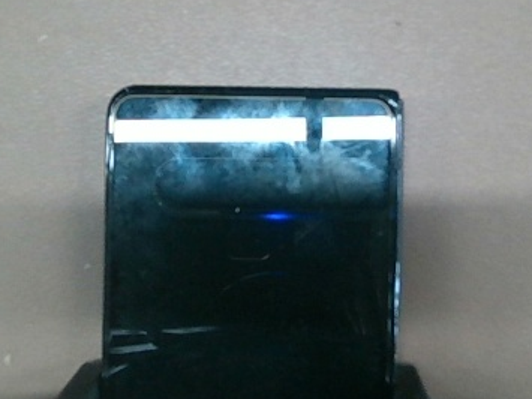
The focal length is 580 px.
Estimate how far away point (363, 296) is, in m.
0.132
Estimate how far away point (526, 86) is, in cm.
14.7
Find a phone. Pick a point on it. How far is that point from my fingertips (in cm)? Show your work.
Where the fingertips would meet: pixel (253, 389), depth ≈ 16.4 cm
Phone: pixel (252, 201), depth ≈ 13.1 cm
Forward = object depth - fingertip depth = 13.1 - 16.4 = -3.3 cm
Right of the fingertips ≈ 0.2 cm
Down from the fingertips ≈ -5.4 cm
Distance = √(forward² + right² + down²) = √((-3.3)² + 0.2² + (-5.4)²) = 6.3 cm
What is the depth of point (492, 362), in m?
0.148
